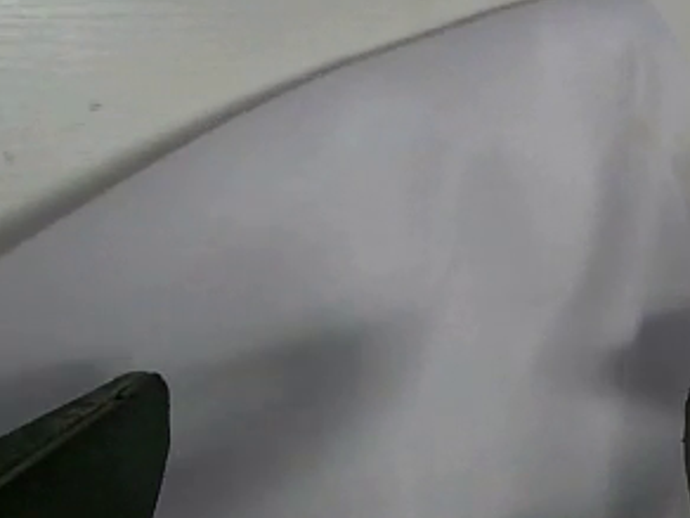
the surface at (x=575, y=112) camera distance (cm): 29.5
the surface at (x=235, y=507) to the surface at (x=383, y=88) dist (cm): 11.7
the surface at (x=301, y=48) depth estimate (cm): 23.3
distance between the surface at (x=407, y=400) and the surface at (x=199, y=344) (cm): 7.3
